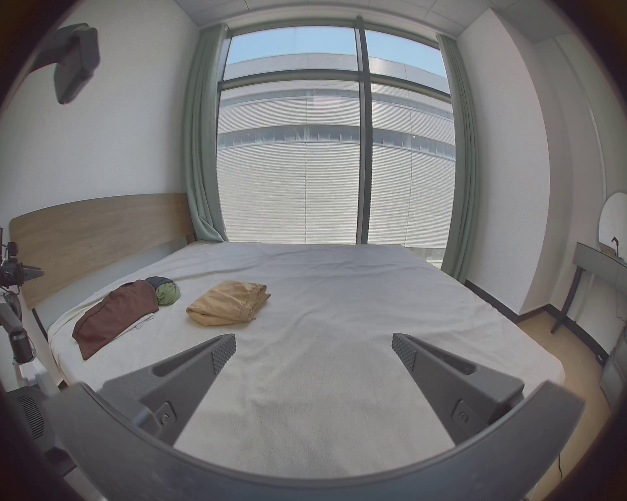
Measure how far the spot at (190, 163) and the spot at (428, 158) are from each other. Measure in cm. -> The distance is about 216.8 centimeters.
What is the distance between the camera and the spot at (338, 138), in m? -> Somewhere near 1.354 meters.
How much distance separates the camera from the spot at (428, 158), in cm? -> Approximately 127.8 centimeters.
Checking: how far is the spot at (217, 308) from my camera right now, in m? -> Close to 0.486 meters.
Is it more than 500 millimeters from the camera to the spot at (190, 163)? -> Yes
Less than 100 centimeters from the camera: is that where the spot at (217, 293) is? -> Yes
